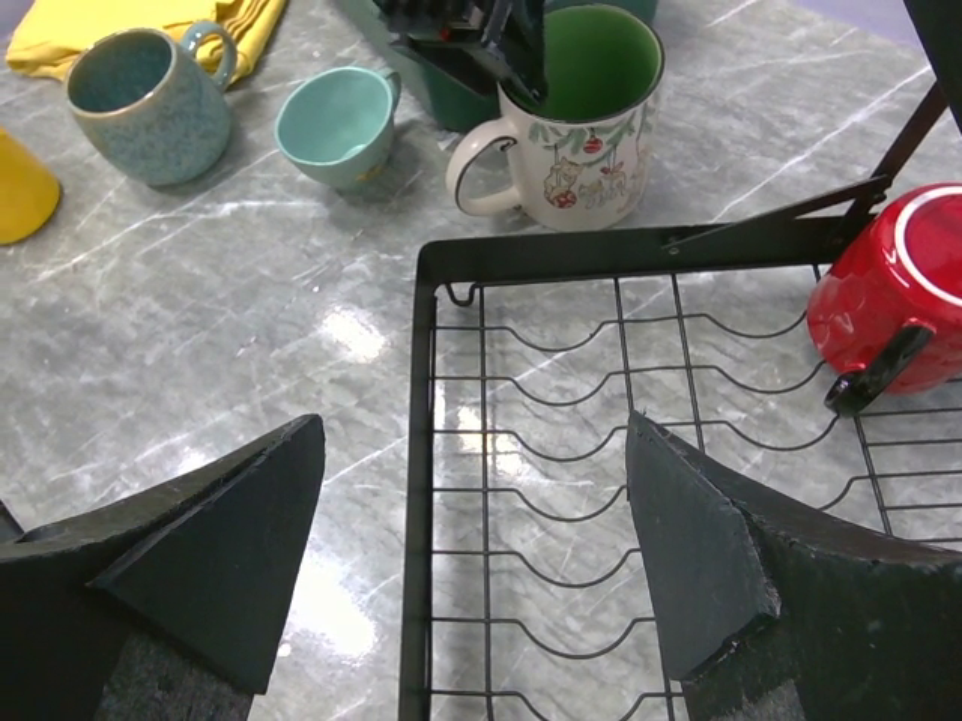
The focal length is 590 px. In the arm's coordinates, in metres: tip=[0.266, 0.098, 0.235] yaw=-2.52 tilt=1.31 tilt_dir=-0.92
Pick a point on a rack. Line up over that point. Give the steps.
Rack: at (418, 451)
Spot straight below the gripper: (534, 544)
Error right in the image ~ -0.058 m
Error up in the image ~ 0.041 m
Image right, in the arm's axes = (cos(yaw), sin(yaw)) = (cos(-2.52), sin(-2.52)) = (-0.813, -0.582)
Image up, in the arm's axes = (-sin(yaw), cos(yaw)) = (0.582, -0.813)
Move = error right * image right + error up * image up = -0.058 * (-0.813, -0.582) + 0.041 * (0.582, -0.813) = (0.071, 0.000) m
New position = tip + move = (0.266, 0.098) + (0.071, 0.000) = (0.337, 0.098) m
Length of the move = sqrt(0.071**2 + 0.000**2) = 0.071 m
Already lined up (within 0.02 m)? 0.071 >= 0.02, so no
